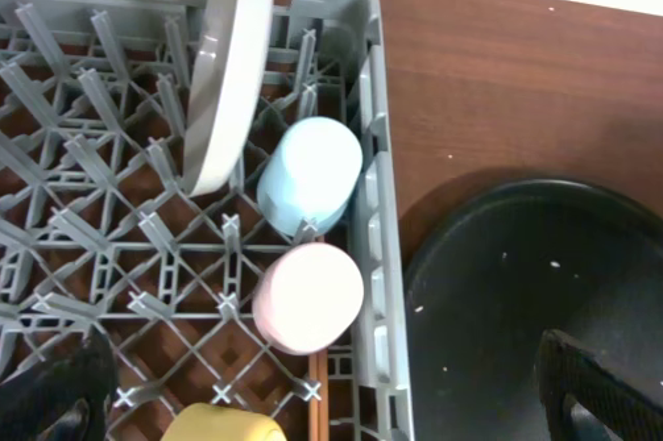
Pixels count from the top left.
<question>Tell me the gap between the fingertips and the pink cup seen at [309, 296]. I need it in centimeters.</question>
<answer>16.3</answer>
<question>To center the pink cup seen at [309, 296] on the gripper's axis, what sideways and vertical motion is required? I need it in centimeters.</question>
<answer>left: 1.2, down: 9.0</answer>
